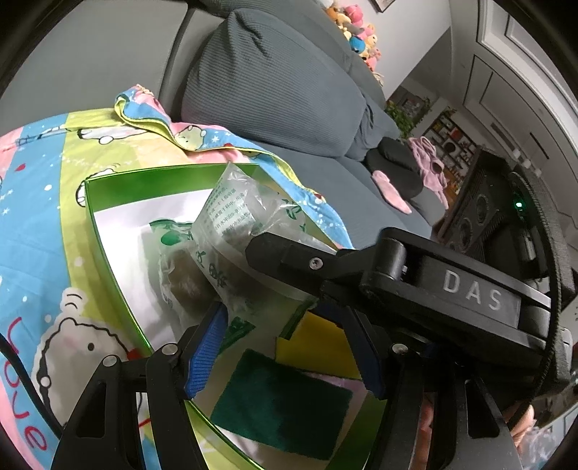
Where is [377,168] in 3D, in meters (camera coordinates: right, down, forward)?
(0.488, -0.427, 1.077)

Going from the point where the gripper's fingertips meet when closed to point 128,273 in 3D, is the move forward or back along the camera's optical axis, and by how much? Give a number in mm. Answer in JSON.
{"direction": "forward", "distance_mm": 28}

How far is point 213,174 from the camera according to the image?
218mm

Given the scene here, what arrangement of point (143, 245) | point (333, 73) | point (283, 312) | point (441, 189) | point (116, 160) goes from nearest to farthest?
point (283, 312) < point (143, 245) < point (116, 160) < point (333, 73) < point (441, 189)

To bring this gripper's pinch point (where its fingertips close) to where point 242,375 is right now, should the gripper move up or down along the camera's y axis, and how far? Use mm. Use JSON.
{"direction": "down", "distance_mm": 51}

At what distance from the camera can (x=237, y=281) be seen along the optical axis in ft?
0.371

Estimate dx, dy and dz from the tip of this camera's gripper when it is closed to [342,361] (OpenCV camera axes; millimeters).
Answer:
(39, 46, 9)

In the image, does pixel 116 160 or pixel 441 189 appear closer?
pixel 116 160

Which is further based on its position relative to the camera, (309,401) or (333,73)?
(333,73)

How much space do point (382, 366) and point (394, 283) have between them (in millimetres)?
41

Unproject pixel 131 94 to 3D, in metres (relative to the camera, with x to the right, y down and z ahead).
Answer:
(-0.290, -0.286, 0.264)

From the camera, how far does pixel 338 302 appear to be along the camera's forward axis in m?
0.075

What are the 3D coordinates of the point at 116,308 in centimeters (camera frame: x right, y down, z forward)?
(-13.0, 4.6, 12.8)

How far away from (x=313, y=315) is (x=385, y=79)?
1.901 meters

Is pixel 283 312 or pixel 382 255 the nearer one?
pixel 382 255

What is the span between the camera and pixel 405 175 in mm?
1094

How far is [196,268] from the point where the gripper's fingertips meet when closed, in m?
0.065

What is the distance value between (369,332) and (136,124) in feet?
1.508

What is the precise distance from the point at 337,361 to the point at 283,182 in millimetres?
337

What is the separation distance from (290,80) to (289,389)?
55.7cm

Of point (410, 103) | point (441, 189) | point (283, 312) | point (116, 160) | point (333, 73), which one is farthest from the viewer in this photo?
point (410, 103)

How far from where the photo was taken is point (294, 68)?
39.6 centimetres

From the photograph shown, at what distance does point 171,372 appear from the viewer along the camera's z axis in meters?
0.061

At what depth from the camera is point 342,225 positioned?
14.34 inches

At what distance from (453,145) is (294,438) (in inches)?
194.28

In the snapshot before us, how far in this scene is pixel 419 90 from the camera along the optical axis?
2.970 meters

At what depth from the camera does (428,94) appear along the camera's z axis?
9.570ft
